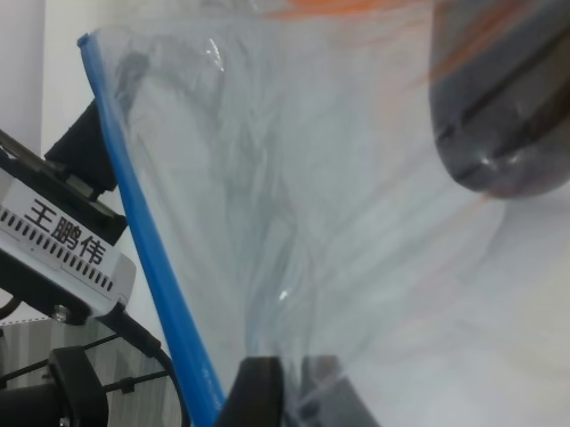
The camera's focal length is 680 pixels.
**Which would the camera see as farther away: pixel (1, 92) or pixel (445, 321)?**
Pixel (1, 92)

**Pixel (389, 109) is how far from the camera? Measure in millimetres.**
Roughly 316 millimetres

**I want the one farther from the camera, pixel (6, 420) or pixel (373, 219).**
Pixel (6, 420)

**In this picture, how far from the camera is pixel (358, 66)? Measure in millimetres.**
Roughly 333 millimetres

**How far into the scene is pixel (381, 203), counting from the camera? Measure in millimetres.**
Roughly 313 millimetres

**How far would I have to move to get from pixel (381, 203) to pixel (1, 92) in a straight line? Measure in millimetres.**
Roughly 738 millimetres

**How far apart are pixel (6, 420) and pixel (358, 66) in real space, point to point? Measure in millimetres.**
Roughly 451 millimetres

